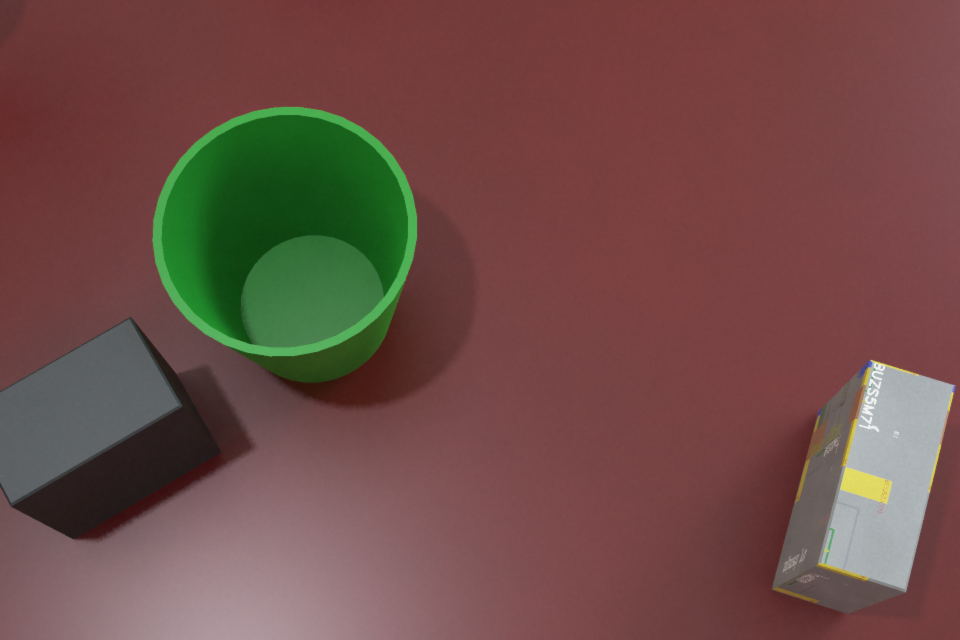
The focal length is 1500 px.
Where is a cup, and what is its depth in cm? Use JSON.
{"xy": [288, 240], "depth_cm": 59.8}
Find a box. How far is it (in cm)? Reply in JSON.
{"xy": [97, 432], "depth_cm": 49.7}
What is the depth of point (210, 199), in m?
0.539
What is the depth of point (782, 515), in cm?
57.2
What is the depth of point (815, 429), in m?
0.576
